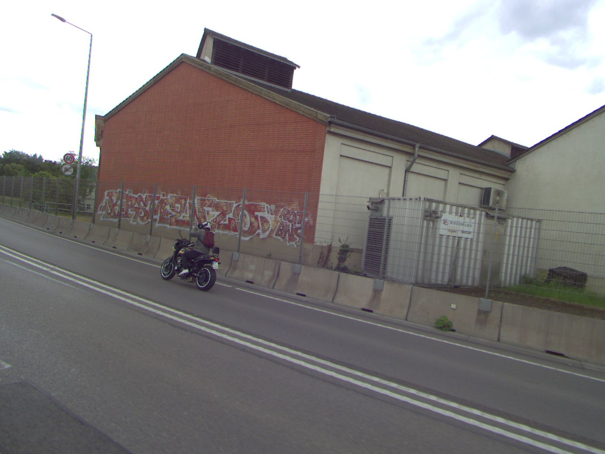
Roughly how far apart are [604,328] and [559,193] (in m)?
10.3

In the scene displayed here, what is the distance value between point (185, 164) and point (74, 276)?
948 cm

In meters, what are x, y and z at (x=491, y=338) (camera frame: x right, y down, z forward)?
(4.14, 2.35, 8.10)

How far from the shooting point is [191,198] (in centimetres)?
1700

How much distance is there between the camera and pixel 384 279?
1170cm

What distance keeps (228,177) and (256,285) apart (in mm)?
6093

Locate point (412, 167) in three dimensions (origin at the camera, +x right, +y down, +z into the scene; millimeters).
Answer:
(4439, -2288, 15106)

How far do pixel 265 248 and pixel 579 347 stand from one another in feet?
33.1

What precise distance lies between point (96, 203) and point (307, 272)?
1279 cm

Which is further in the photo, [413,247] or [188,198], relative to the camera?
[188,198]

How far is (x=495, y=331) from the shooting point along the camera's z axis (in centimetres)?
815

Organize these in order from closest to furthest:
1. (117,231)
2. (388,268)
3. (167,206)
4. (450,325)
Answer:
(450,325), (388,268), (117,231), (167,206)

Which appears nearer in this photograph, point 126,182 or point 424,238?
point 424,238

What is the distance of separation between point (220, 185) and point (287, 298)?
7714 mm

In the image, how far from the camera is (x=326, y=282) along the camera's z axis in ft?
34.2

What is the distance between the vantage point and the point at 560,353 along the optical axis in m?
7.49

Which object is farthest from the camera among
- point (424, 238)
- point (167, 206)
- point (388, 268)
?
point (167, 206)

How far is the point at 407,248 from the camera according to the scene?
36.1 ft

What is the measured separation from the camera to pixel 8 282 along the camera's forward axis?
6951 mm

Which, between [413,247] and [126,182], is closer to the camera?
[413,247]

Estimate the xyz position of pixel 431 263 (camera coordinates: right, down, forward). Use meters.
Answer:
(3.79, 1.04, 10.96)

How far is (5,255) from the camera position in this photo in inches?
401

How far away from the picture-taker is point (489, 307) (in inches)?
328
